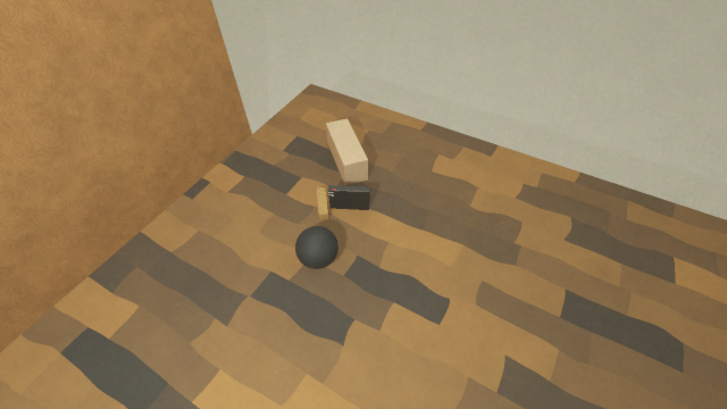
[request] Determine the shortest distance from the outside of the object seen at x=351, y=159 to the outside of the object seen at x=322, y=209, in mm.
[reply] 40
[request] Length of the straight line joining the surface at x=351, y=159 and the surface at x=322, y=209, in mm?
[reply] 107
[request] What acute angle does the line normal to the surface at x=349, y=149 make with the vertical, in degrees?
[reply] 0
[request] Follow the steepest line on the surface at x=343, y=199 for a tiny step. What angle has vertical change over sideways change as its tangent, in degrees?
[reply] 90
